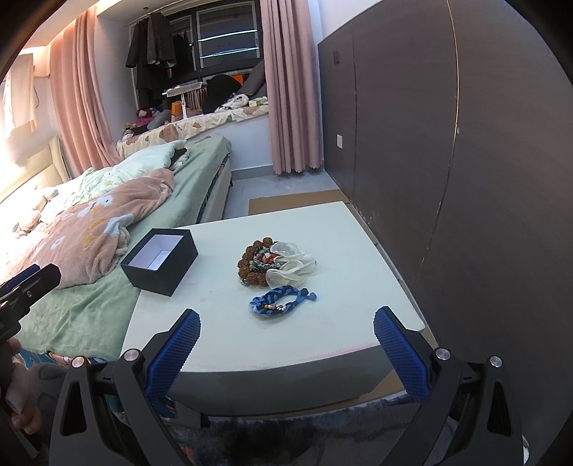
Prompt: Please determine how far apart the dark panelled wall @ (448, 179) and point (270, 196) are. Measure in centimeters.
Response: 125.6 cm.

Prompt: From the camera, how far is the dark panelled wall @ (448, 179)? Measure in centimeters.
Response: 51.8 cm.

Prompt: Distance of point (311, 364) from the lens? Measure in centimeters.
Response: 24.2 cm.

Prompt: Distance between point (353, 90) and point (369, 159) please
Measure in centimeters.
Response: 44.0 cm.

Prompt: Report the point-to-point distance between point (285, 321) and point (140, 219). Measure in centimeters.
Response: 57.5 cm.

